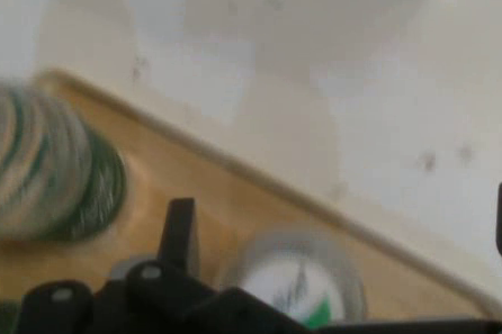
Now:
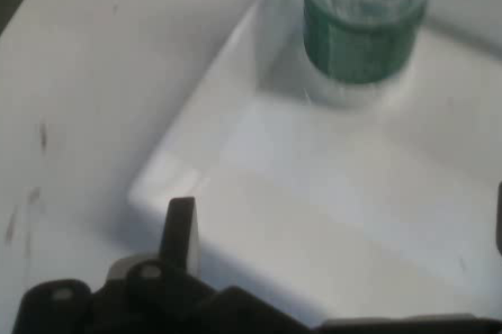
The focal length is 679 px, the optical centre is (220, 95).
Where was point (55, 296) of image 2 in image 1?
on the gripper
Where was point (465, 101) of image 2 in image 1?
out of view
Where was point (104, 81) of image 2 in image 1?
out of view
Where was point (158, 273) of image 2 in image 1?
on the gripper
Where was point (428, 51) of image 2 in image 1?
out of view
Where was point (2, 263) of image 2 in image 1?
out of view
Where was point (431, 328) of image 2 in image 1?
on the gripper
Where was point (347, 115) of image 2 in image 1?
out of view
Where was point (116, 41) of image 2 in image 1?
out of view
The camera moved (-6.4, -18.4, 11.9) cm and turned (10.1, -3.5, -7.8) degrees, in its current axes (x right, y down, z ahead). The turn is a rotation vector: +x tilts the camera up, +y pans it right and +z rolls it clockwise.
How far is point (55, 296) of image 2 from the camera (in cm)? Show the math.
Match in image 1: it moves with the camera, so can't triangulate
Estimated depth: about 11.7 cm
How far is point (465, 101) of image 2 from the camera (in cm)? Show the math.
Match in image 1: out of view, so can't triangulate
Estimated depth: about 39.2 cm
